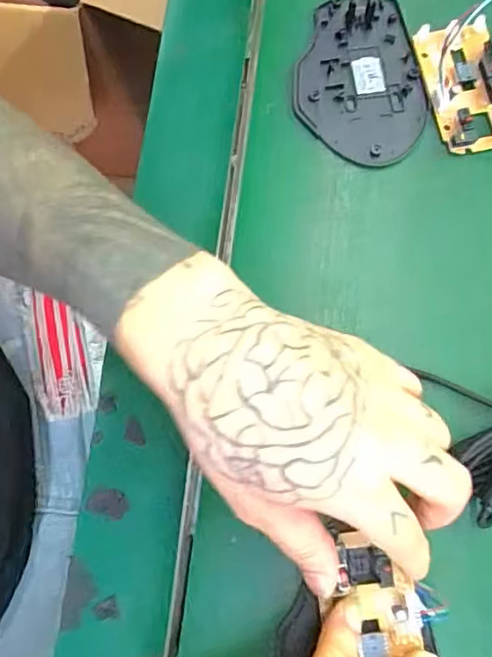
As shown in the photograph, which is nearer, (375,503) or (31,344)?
(375,503)

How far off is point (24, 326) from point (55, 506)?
0.456 feet

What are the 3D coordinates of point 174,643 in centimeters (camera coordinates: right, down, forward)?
(-3.3, 14.7, 26.7)

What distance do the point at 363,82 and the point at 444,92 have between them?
46 mm

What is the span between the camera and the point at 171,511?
0.273 meters

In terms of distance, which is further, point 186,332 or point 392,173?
point 392,173

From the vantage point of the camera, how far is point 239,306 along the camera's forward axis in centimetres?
20.9

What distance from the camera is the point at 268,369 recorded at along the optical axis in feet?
0.656

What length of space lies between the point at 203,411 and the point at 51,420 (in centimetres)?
26.8

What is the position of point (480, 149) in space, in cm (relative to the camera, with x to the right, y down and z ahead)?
(13.2, -10.1, 29.9)

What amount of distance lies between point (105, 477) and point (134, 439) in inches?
0.86

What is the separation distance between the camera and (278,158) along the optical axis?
307 millimetres

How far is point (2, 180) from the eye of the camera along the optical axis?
0.763 feet

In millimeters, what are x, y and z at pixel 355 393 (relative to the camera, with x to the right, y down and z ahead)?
(41, 24, 207)

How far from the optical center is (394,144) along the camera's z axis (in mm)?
303

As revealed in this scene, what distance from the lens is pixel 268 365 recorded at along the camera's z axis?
7.89 inches

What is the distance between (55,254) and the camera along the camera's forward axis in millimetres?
220

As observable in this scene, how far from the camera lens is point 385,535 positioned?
213mm

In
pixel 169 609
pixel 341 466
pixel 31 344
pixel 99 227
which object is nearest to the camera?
pixel 341 466

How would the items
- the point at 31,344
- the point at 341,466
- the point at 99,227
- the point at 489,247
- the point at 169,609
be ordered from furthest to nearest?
1. the point at 31,344
2. the point at 489,247
3. the point at 169,609
4. the point at 99,227
5. the point at 341,466

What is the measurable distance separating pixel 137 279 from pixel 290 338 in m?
0.062

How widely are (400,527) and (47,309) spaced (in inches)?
12.96

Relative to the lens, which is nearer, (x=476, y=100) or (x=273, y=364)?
(x=273, y=364)
